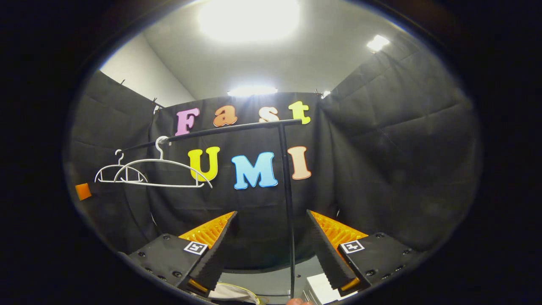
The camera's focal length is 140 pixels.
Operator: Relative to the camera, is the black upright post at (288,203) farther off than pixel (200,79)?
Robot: no
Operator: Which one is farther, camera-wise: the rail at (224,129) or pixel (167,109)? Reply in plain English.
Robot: Probably pixel (167,109).
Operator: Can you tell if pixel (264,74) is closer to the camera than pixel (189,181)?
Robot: no
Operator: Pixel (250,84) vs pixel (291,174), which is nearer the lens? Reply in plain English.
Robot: Should be pixel (291,174).
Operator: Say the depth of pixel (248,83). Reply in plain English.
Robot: Looks like 2.447 m.
